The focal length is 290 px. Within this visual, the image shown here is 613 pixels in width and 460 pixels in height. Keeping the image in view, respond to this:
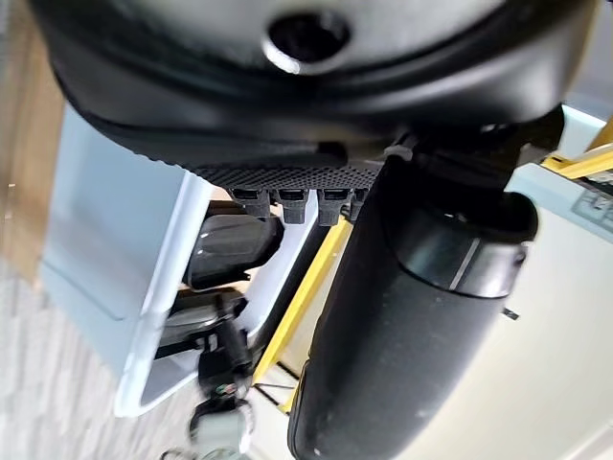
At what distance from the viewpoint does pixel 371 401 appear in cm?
7.3

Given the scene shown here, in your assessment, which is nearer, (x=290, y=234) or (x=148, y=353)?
(x=148, y=353)

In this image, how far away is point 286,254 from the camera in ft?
2.364

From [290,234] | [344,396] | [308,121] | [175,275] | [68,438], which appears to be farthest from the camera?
[68,438]

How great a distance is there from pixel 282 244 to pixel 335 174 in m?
0.614

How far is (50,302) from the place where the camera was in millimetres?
746

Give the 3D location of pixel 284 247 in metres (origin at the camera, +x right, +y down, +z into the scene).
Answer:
(-0.085, 0.012, 0.715)

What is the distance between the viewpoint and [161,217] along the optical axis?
0.356 m

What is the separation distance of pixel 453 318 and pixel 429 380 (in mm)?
20

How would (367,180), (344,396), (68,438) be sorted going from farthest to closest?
(68,438) > (367,180) > (344,396)

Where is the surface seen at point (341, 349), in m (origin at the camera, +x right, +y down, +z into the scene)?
(0.005, 0.025, 0.069)

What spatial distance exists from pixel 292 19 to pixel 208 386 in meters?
0.387

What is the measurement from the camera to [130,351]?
15.64 inches

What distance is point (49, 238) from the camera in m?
0.487

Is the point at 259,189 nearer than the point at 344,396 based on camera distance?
No

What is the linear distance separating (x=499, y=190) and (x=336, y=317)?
0.044 metres

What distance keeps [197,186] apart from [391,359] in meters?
0.295

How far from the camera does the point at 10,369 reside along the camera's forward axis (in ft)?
2.437

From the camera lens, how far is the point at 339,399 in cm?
7.6

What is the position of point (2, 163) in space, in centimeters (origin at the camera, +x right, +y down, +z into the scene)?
(-56.7, -14.3, 50.6)

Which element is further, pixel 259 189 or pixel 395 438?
pixel 259 189

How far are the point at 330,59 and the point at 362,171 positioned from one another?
6.5 cm

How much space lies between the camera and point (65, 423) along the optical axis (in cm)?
102.0
